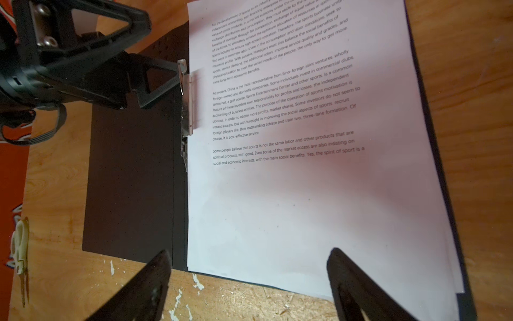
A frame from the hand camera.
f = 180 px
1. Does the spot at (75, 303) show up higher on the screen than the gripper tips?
No.
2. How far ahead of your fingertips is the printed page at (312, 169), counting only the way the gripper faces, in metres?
Around 0.069 metres to go.
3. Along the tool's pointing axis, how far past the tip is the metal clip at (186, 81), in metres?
Around 0.179 metres to go.
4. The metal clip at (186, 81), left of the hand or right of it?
Left, I think.
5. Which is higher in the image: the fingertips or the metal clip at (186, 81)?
In the image, the metal clip at (186, 81) appears higher than the fingertips.
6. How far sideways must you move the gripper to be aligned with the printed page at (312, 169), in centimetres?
From here, 5.5 centimetres right.
